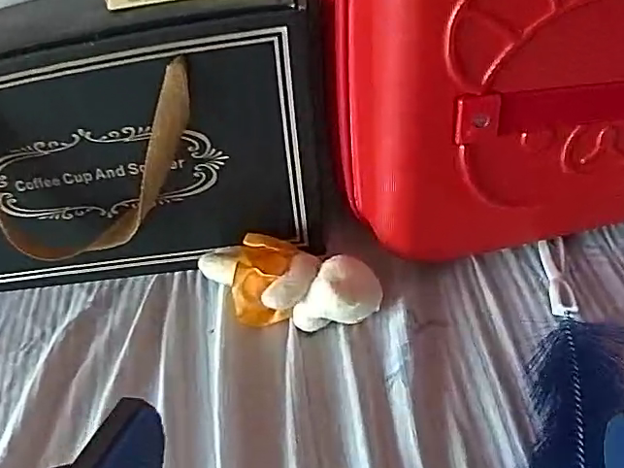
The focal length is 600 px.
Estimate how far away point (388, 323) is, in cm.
36.9
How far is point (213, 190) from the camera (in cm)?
36.0
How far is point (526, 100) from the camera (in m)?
0.313
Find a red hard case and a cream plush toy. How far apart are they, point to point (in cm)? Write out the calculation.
Red hard case: at (544, 51), depth ~ 29.7 cm
Cream plush toy: at (275, 280), depth ~ 34.6 cm
Gap across the image ~ 19.3 cm
Depth gap = 34.6 - 29.7 = 4.9 cm
Total distance = sqrt(gap across the image**2 + depth gap**2) = sqrt(19.3**2 + 4.9**2) = 19.9 cm
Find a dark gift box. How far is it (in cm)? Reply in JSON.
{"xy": [32, 121], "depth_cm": 30.3}
